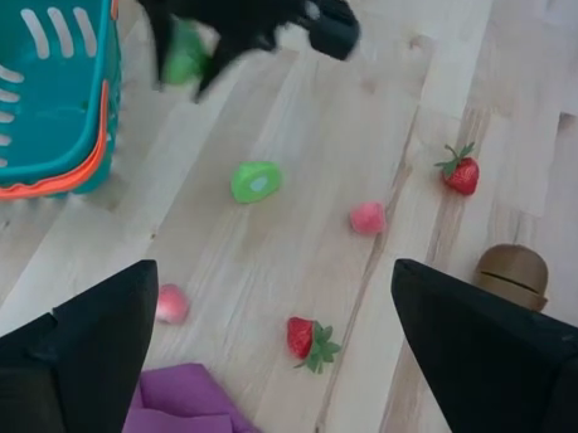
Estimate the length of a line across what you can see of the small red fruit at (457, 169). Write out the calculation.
Actual size ≈ 3.9 cm
Endpoints: (456, 153), (460, 193)
Size in pixels = √((460 − 456)² + (193 − 153)²) = 40 px
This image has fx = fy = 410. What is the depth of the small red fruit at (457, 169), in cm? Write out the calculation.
Distance from the camera = focal length × actual size ÷ size in pixels = 410 × 3.9 ÷ 40 = 40.0 cm
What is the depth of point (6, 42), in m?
0.42
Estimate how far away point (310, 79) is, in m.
0.44
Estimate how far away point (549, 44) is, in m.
0.46
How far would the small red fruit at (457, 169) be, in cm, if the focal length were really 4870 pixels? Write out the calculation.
Distance from the camera = focal length × actual size ÷ size in pixels = 4870 × 3.9 ÷ 40 = 474.8 cm
